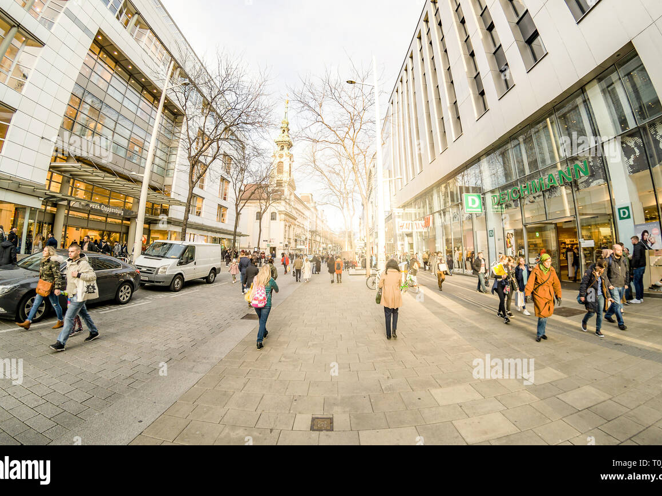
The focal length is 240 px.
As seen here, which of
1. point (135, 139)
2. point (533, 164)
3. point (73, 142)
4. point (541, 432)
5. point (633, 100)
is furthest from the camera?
point (135, 139)

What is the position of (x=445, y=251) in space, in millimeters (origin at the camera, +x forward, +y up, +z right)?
(20792, -326, 10027)

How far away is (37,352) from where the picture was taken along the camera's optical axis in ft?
14.0

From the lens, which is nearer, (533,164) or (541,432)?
(541,432)

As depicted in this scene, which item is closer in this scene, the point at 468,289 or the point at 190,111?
the point at 468,289

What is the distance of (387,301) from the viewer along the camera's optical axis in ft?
17.6

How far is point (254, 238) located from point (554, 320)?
5903 cm

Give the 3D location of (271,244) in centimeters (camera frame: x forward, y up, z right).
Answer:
(5948, 89, -1439)

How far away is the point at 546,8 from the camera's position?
9.89 metres

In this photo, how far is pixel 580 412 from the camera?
2.73 meters

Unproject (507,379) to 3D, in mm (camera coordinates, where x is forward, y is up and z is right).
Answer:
(3541, -1960, 2630)

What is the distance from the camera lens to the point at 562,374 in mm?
3647

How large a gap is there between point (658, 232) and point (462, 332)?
8288mm

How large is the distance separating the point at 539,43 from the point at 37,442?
19.4 metres

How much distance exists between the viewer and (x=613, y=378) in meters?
3.46

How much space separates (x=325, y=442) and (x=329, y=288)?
1089cm

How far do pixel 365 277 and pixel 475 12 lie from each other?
1817 centimetres

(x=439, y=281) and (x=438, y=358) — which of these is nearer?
(x=438, y=358)

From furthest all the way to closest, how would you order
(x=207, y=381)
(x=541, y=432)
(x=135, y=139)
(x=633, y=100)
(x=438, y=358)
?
(x=135, y=139) → (x=633, y=100) → (x=438, y=358) → (x=207, y=381) → (x=541, y=432)

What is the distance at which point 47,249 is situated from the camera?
17.3 feet

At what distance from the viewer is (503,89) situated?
1317cm

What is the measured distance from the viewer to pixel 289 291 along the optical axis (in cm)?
1250

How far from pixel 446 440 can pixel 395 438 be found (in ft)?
1.63
